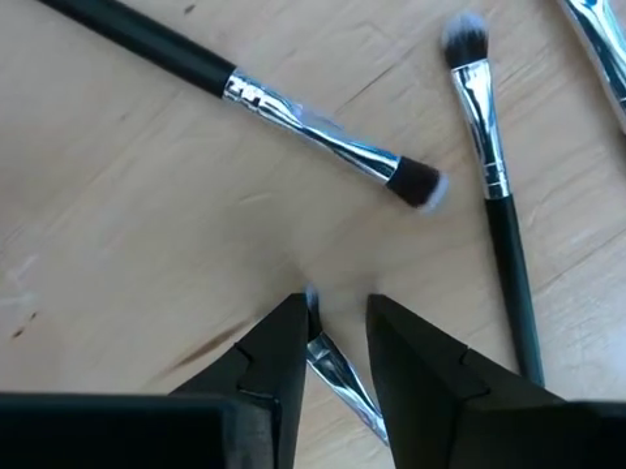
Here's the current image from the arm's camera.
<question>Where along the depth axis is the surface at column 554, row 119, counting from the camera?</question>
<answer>Its depth is about 99 mm.</answer>
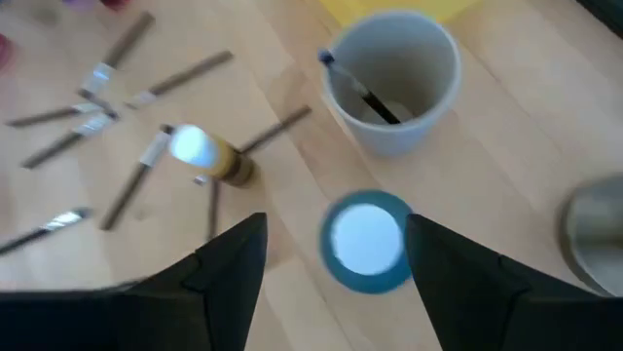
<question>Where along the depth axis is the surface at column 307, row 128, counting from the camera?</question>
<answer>Its depth is about 313 mm.</answer>
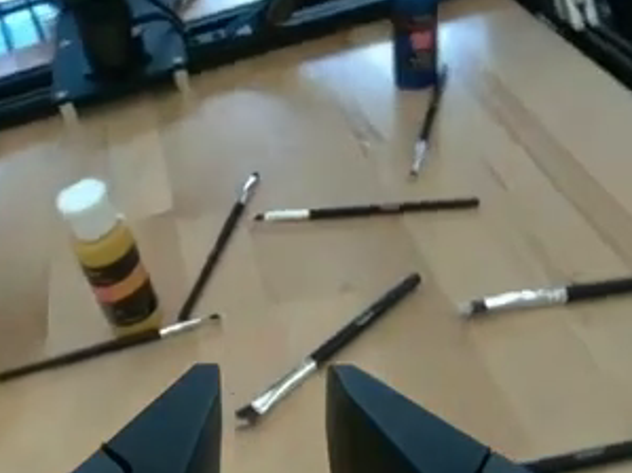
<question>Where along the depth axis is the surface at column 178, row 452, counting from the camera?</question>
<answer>Its depth is about 71 mm.</answer>
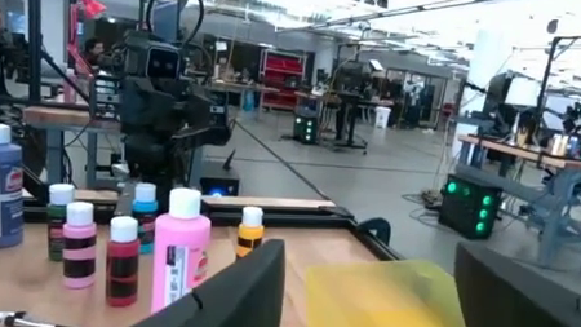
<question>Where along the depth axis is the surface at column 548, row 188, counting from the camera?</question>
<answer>Its depth is about 3161 mm.</answer>
